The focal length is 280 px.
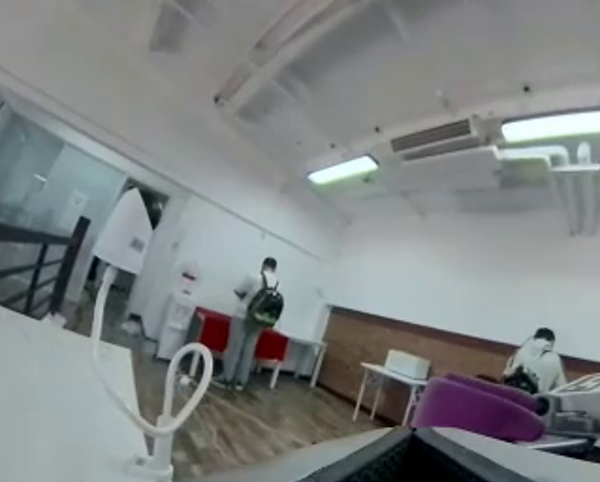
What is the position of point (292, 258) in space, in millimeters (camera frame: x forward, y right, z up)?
(5625, -150, -337)

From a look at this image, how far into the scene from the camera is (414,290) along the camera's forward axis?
4.170 m

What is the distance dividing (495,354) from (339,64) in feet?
13.218

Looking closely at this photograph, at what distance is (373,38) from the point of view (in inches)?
104.57

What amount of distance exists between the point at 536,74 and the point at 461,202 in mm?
2254

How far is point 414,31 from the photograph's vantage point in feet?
7.668

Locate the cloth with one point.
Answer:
(476,409)

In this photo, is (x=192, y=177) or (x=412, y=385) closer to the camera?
(x=412, y=385)

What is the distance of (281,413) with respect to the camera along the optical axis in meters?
3.327

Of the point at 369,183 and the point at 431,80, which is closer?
the point at 431,80

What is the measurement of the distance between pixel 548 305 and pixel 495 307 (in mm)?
694

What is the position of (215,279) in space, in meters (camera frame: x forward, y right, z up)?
(4.888, -1.410, -0.608)

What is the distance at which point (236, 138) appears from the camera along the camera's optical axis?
5135 millimetres

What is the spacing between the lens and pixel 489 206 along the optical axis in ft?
11.648

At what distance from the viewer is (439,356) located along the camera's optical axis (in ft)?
11.137

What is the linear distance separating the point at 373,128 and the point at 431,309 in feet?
9.031

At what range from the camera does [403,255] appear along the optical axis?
4638 millimetres

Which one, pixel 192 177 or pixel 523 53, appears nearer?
pixel 523 53
